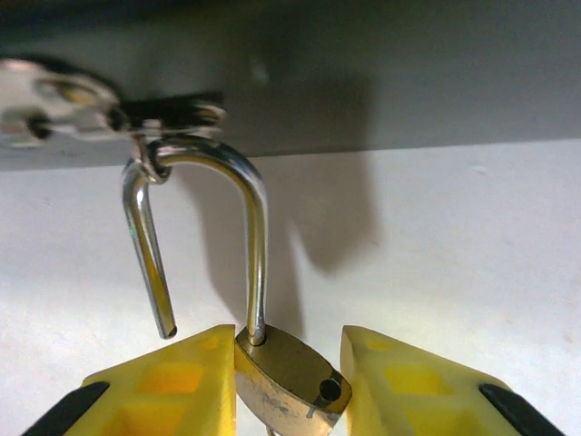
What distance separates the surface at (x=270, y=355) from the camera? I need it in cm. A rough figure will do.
9 cm
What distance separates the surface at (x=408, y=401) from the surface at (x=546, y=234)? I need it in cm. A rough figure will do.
6 cm
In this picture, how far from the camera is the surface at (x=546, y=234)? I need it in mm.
87 mm
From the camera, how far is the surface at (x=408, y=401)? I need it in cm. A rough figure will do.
6 cm
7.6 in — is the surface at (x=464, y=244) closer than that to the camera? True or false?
true
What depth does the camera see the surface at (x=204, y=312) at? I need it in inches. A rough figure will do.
5 in
